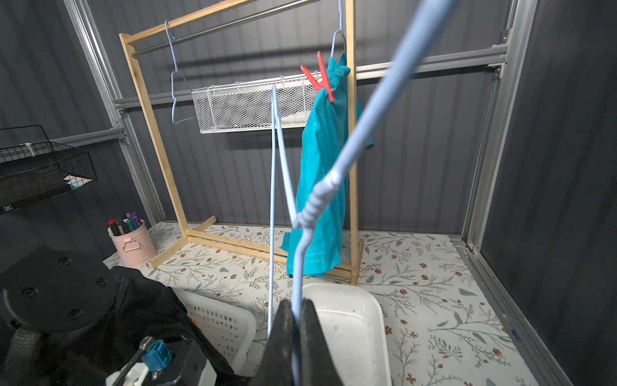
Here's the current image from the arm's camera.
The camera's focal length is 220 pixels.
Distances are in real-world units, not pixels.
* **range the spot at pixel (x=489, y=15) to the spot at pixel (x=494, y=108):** 7 inches
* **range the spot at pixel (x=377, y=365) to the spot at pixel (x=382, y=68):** 23 inches
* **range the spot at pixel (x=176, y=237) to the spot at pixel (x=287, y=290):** 20 inches
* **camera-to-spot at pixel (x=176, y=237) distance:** 32 inches
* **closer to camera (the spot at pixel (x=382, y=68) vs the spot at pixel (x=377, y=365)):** The spot at pixel (x=377, y=365)
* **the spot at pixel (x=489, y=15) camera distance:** 19 inches
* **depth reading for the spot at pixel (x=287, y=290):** 21 inches
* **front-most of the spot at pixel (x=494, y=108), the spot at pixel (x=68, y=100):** The spot at pixel (x=494, y=108)
